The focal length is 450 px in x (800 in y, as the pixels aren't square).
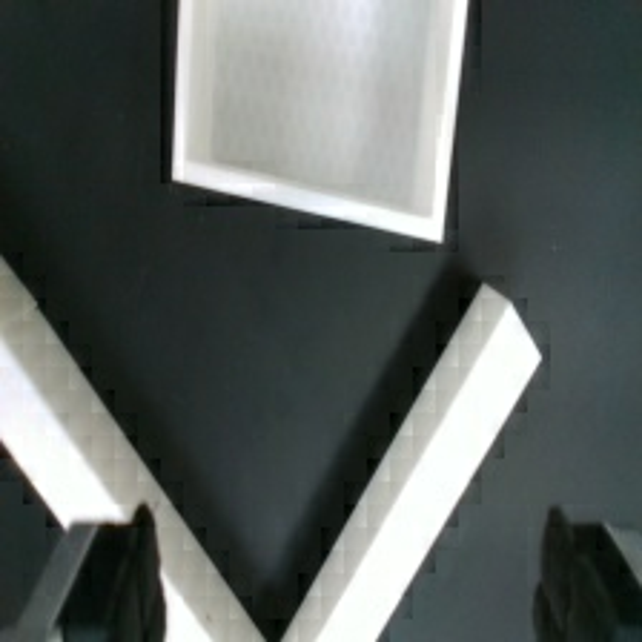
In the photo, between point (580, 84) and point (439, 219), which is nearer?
point (439, 219)

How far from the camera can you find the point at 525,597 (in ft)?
0.79

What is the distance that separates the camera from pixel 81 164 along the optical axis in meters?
0.21

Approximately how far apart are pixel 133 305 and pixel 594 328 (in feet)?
0.73

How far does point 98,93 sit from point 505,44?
0.18m

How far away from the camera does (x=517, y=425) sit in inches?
9.01

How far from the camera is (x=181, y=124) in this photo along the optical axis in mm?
169

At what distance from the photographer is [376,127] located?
210 mm

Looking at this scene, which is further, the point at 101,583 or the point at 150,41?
the point at 150,41

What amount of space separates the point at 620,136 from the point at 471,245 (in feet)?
0.25

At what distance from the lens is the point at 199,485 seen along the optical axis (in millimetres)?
225

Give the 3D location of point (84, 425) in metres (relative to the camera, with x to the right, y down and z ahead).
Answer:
(-0.107, 0.027, 0.201)

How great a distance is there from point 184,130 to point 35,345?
9.3 cm

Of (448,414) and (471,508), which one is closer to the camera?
(448,414)

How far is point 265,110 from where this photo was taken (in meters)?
0.21

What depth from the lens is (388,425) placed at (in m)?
0.23

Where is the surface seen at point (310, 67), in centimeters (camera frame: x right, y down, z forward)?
(-0.7, -6.4, 20.7)

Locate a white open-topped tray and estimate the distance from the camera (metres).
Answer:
(316, 116), 0.209 metres
